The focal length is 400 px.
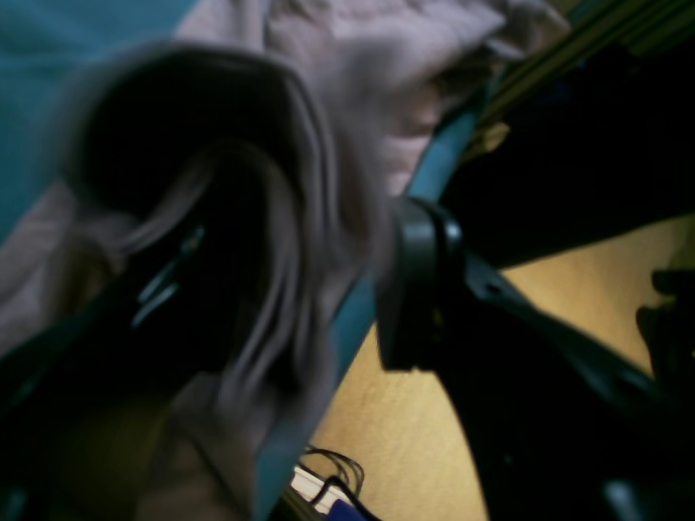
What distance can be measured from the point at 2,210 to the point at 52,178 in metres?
0.024

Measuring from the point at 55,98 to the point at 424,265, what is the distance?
199 mm

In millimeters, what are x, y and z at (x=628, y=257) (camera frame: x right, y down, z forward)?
(996, -10, 1490)

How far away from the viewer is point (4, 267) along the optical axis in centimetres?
15.4

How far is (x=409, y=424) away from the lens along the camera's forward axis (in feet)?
3.519

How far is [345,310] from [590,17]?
0.582 meters

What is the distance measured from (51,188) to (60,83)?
0.056 metres

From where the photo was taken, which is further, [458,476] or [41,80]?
[458,476]

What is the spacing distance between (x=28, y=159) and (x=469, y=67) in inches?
9.57

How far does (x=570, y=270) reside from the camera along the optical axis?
136.5 centimetres

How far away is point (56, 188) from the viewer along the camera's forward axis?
17.1cm

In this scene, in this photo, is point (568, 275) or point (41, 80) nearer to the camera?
point (41, 80)

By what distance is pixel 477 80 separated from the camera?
25.8 cm

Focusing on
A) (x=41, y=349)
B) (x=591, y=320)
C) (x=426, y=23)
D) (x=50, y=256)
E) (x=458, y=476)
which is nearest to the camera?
(x=41, y=349)

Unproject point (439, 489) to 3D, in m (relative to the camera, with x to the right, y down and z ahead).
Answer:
(0.240, 0.605, 1.070)

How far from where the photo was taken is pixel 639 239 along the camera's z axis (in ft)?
5.034

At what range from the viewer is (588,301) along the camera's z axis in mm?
1368

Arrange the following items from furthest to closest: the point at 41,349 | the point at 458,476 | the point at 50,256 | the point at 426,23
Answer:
the point at 458,476, the point at 426,23, the point at 50,256, the point at 41,349

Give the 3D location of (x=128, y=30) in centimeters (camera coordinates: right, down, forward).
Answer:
(-11.6, -12.1, 20.4)

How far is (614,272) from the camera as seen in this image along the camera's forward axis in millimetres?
1443

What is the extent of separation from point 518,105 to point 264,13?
635 millimetres

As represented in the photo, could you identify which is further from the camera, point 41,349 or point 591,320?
point 591,320

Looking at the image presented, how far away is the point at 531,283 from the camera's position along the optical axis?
1.289 metres
